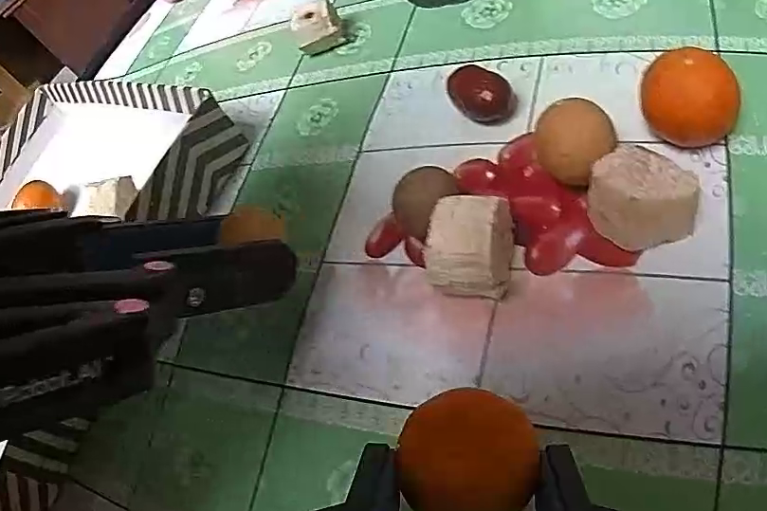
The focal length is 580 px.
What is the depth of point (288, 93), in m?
0.258
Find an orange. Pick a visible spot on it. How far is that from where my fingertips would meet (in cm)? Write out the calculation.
Where the fingertips would meet: at (467, 472), depth ≈ 12.9 cm
Orange: at (465, 456), depth ≈ 10.9 cm
Ahead = object depth - fingertip depth = 10.9 - 12.9 = -2.0 cm
Right of the fingertips ≈ 0.0 cm
Down from the fingertips ≈ -0.9 cm
Straight-line distance = √(ahead² + right² + down²) = √((-2.0)² + 0.0² + (-0.9)²) = 2.2 cm
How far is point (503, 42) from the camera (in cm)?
22.3
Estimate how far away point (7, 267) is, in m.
0.137
